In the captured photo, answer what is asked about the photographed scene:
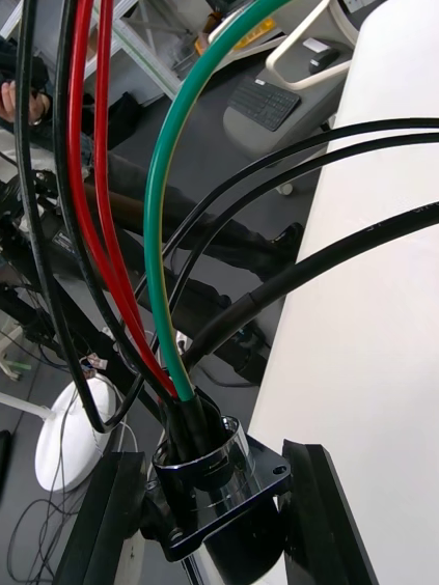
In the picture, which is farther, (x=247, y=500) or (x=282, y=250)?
(x=282, y=250)

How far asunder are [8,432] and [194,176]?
74.73 inches

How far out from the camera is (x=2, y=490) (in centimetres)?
219.7

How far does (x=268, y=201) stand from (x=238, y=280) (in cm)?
41.6

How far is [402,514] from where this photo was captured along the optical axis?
12.55 inches

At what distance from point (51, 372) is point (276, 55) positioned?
210.6cm

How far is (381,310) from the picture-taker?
1.365ft

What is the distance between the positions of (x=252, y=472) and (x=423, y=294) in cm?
35.6

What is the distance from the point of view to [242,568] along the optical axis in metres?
0.090

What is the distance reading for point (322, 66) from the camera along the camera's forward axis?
117.2 centimetres

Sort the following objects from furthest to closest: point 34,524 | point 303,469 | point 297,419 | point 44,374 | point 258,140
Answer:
point 44,374, point 34,524, point 258,140, point 297,419, point 303,469

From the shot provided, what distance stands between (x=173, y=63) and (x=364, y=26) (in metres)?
2.976

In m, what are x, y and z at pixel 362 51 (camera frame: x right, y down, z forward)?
(0.243, -0.411, 0.667)

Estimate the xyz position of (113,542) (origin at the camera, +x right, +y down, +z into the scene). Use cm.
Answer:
(-1.8, 4.4, 7.3)

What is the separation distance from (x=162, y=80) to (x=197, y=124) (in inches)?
27.91

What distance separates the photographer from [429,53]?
0.551 metres

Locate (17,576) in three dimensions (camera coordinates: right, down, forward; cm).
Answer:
(-85.7, 120.4, 176.6)

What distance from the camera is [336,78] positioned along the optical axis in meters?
1.128

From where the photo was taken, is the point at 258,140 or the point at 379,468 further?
the point at 258,140

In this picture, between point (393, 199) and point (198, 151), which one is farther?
point (198, 151)

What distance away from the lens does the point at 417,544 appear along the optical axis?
30.3 cm

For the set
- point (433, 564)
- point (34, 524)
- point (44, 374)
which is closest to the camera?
point (433, 564)

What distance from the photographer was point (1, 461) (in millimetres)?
2305
